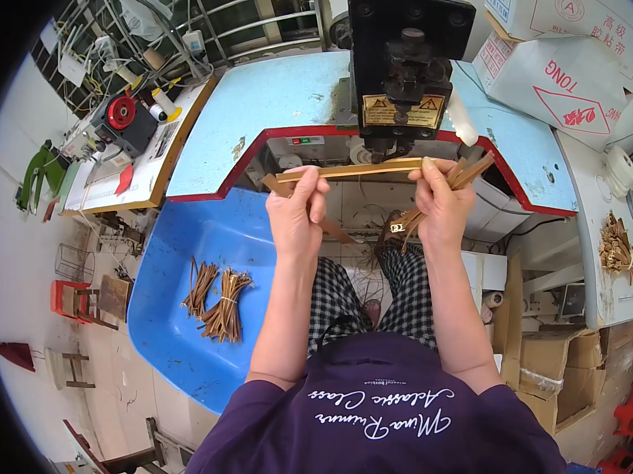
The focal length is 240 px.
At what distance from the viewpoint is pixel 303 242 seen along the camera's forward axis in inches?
10.99

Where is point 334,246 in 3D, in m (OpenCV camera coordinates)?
(0.087, 0.048, 1.173)

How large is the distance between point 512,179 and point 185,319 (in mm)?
1007

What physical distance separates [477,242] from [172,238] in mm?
1276

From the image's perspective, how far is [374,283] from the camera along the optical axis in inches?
41.53

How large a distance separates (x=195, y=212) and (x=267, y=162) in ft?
1.10

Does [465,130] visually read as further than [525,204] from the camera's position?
No

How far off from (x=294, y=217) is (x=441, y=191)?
165 millimetres

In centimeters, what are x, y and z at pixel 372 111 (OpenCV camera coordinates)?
(4.3, -10.3, 17.6)

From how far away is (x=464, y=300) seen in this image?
25.4 centimetres

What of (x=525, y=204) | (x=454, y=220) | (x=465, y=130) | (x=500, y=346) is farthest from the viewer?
(x=500, y=346)

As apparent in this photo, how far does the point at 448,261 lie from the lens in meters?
0.25

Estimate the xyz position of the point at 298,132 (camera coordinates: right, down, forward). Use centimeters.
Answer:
(-4.6, -24.1, 52.4)

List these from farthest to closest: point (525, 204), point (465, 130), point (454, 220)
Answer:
point (525, 204) > point (454, 220) > point (465, 130)

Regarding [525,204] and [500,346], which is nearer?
[525,204]

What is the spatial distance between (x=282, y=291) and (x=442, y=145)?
1164 mm

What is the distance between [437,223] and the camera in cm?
24.2

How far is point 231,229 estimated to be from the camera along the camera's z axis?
0.76m

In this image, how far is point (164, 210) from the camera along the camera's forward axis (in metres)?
0.68

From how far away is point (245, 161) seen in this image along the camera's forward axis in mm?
512

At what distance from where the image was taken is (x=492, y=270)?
719 mm

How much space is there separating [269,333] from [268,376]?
0.07 meters
